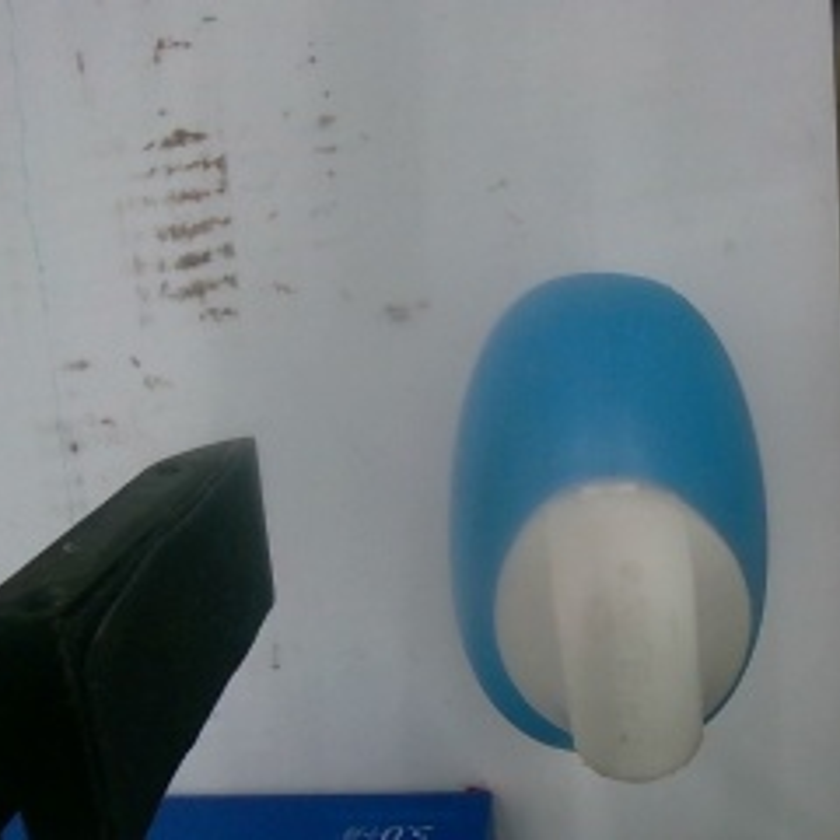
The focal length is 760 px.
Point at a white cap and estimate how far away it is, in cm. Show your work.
Location: (624, 596)
Edge pixels: (539, 709), (715, 534)
Apparent size = √((715 - 539)² + (709 - 534)²) = 248 px
Physical size ≈ 3.1 cm
Depth = focal length × physical size / apparent size = 760 × 3.1 / 248 = 9.5 cm
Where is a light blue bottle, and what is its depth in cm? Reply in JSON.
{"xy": [607, 484], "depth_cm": 10.2}
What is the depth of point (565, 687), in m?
0.09
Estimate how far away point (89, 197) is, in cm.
28.5
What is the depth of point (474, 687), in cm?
29.3
